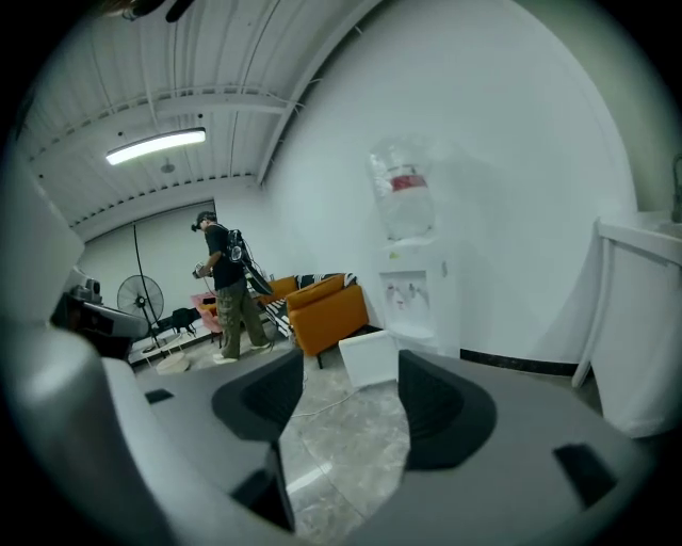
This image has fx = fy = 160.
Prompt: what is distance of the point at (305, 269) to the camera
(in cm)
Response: Its depth is about 233.8 centimetres.

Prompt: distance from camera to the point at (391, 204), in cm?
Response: Around 64.3 centimetres.

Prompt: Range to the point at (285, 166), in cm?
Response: Looks like 205.1 centimetres.

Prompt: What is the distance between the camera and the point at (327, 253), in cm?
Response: 176.2 centimetres or so.

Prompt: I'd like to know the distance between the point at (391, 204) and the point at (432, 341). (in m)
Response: Estimated: 0.609 metres.

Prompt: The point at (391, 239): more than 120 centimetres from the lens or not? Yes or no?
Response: No.

